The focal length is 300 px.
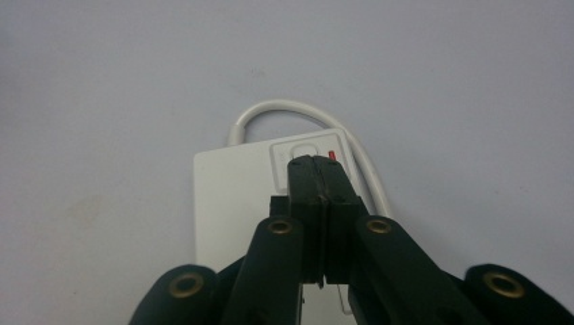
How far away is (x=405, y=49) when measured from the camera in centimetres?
21.4

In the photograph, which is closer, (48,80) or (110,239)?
(110,239)

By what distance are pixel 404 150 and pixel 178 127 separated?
146 mm

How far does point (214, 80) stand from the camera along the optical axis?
0.212m

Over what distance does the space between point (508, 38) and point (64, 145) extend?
322 mm

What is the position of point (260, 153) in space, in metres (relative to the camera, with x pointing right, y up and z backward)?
(-0.014, 0.005, -0.158)

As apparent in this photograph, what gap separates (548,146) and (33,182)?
32.0 cm

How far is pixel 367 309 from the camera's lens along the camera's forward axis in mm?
65

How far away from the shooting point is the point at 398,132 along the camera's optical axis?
0.186 meters

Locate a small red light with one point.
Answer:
(330, 156)

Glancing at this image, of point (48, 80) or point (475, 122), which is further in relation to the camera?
point (48, 80)

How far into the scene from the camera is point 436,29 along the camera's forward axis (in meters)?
0.222

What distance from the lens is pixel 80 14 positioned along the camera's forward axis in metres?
0.251

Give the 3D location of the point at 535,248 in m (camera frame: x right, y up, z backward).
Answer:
(0.130, -0.045, -0.152)

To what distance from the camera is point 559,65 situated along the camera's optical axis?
0.658 feet

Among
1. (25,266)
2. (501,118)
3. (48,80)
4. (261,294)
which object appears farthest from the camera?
(48,80)

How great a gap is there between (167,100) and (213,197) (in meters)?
0.095

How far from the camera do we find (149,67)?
22.1cm
